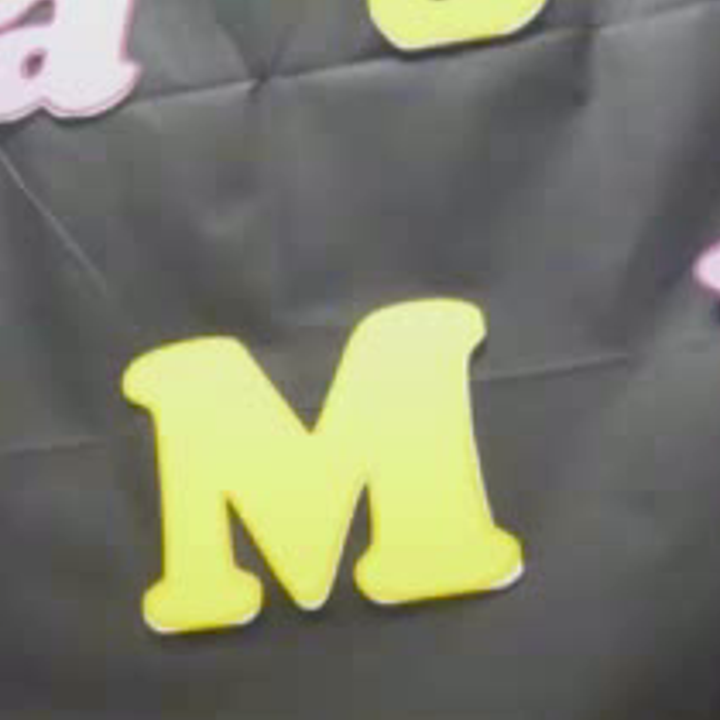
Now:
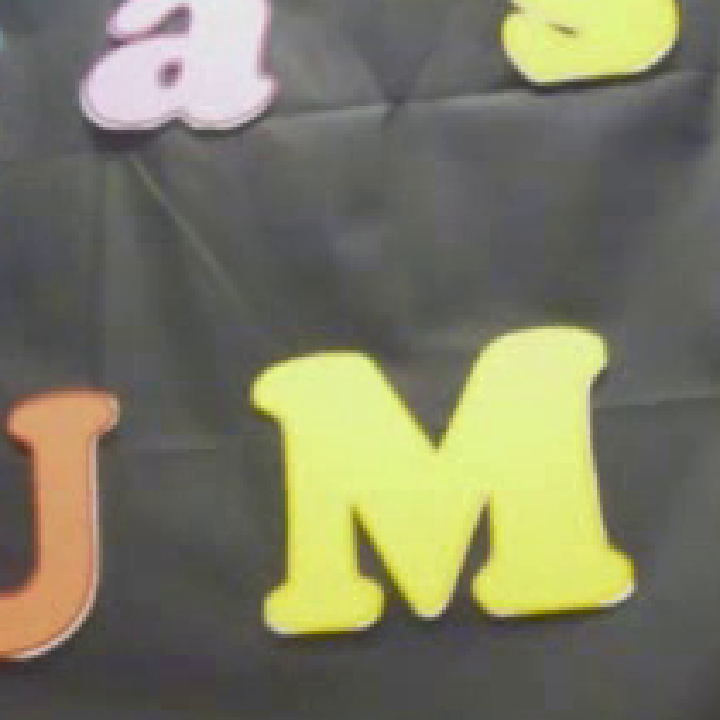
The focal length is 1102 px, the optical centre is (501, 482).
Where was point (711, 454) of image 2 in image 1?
[598, 423]
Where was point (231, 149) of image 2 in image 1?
[96, 136]
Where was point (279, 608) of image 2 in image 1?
[158, 605]
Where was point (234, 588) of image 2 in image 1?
[113, 586]
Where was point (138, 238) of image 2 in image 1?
[6, 232]
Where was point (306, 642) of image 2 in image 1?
[189, 640]
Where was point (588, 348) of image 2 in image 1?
[465, 319]
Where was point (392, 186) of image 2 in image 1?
[260, 165]
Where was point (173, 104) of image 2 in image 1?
[36, 94]
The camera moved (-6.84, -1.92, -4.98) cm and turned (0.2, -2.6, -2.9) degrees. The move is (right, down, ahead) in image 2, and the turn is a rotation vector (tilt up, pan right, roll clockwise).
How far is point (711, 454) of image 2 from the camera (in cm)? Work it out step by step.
Same point in image 1: (598, 423)
Lens distortion: too large to triangulate
Depth ≈ 103.8 cm
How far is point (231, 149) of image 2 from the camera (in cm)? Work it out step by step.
Same point in image 1: (96, 136)
Lens distortion: too large to triangulate
Depth ≈ 113.4 cm
